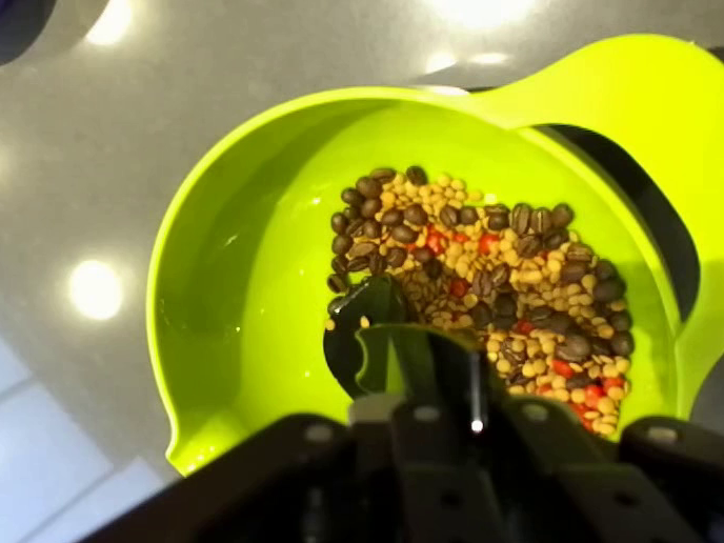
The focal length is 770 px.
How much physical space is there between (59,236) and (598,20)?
293mm

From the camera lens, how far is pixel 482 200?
307 millimetres

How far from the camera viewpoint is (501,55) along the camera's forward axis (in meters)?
0.301

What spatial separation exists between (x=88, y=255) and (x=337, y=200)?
0.164 metres

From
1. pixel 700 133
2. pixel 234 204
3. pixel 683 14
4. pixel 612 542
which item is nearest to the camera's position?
pixel 612 542

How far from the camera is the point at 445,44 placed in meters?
0.308

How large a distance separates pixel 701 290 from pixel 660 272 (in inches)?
0.45

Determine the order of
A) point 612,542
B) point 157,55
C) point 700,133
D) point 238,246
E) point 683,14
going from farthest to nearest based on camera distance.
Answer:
point 157,55 → point 238,246 → point 683,14 → point 700,133 → point 612,542

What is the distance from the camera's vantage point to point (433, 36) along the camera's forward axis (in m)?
0.308

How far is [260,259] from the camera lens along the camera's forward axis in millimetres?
340

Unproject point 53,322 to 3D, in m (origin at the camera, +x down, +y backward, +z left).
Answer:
(0.030, -0.442, 0.182)

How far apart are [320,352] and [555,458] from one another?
24.3 cm

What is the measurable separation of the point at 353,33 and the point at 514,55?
0.217ft

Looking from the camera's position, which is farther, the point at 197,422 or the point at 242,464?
the point at 197,422

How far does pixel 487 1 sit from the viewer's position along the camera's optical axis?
11.71 inches

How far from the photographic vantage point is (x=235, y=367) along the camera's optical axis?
1.111ft

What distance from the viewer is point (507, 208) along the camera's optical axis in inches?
11.86

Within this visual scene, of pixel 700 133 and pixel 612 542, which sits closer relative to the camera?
pixel 612 542

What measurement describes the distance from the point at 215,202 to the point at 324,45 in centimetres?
8.7

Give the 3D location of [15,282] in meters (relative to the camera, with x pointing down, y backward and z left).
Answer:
(0.006, -0.443, 0.206)

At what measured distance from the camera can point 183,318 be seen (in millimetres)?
310

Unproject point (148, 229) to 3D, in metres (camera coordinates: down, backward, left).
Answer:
(-0.021, -0.393, 0.110)

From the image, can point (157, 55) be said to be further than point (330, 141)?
Yes
